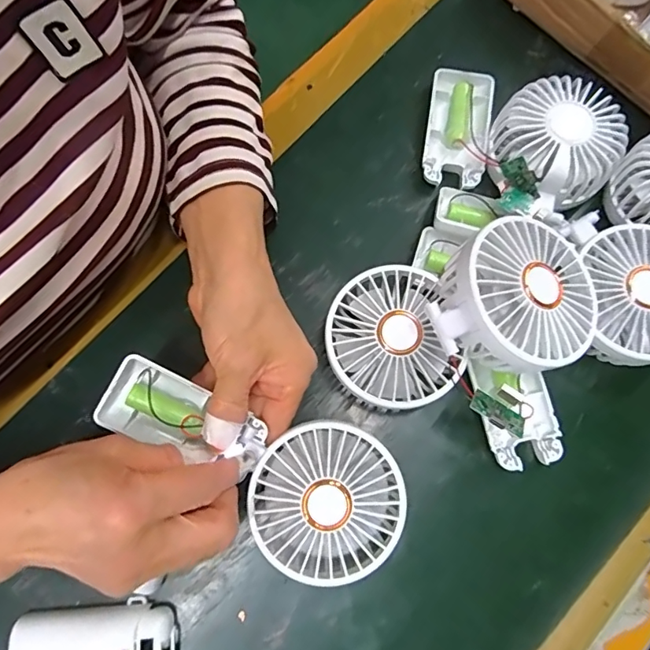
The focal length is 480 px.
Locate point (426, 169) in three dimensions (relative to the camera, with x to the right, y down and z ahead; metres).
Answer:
(0.073, -0.112, 0.347)

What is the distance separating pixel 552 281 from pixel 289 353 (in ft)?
0.493

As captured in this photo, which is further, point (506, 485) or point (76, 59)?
point (506, 485)

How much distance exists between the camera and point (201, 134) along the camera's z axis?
0.294 metres

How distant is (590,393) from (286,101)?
30.6cm

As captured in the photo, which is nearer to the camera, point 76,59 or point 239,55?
point 76,59

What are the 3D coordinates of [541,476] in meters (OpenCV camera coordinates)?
(0.139, 0.097, 0.309)

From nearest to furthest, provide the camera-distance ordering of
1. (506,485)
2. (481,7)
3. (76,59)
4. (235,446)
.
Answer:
(76,59) < (235,446) < (506,485) < (481,7)

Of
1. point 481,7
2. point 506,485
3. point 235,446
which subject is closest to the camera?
point 235,446

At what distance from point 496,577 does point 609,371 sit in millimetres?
156

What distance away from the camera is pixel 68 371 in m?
0.324

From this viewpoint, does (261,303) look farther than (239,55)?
No

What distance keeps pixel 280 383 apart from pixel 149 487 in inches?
3.43

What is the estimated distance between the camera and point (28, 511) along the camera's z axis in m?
0.214

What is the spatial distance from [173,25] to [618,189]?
1.038 feet

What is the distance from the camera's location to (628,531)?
30.1 cm

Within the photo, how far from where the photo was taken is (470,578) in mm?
296

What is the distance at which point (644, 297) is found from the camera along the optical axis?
293mm

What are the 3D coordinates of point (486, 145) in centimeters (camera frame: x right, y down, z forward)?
(11.8, -13.1, 35.1)

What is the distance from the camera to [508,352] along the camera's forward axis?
0.820ft

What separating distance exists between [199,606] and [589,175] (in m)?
0.374

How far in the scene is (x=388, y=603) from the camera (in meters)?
0.294

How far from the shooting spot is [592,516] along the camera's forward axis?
304 mm
